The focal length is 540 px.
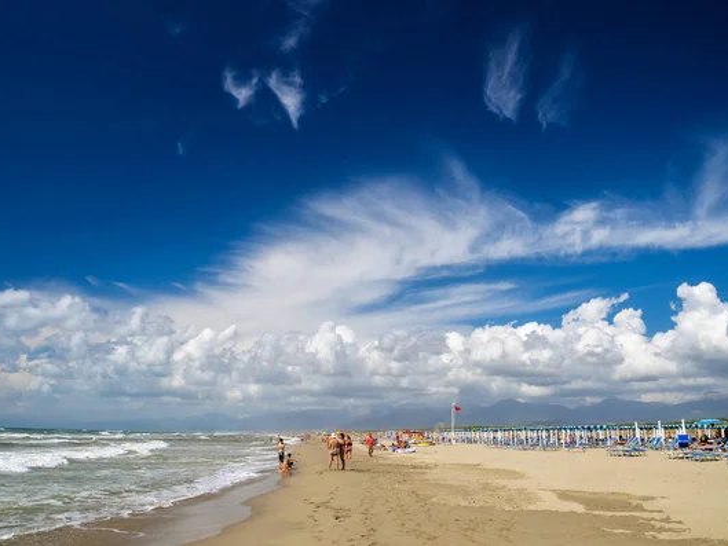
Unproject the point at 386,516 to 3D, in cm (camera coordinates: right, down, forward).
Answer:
(46, 516, 1151)

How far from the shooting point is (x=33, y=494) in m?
16.2

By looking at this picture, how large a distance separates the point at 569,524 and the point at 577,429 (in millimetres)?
48221

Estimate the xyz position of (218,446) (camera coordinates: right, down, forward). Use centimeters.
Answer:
(-1632, 1946, 6059)

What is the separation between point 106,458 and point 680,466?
1240 inches

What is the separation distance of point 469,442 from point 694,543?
63.5 metres

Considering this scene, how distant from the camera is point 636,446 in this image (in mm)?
36150

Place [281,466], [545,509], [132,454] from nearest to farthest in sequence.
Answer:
[545,509] < [281,466] < [132,454]

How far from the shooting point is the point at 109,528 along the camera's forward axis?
10.9 meters

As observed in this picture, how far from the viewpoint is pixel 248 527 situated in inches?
448

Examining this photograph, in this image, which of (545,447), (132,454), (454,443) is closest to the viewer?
(132,454)

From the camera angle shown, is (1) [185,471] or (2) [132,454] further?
(2) [132,454]

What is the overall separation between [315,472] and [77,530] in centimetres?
1527

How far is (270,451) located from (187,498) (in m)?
34.3

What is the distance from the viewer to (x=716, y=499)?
12.7 m

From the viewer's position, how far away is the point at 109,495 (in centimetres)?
1615

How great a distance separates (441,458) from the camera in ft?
116

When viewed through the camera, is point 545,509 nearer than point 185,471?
Yes

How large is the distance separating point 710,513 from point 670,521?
1.19 metres

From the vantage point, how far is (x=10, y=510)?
516 inches

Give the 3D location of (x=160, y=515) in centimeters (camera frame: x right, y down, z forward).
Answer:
(-482, 574, 1279)

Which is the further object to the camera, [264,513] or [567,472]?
[567,472]

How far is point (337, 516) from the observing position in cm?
1184
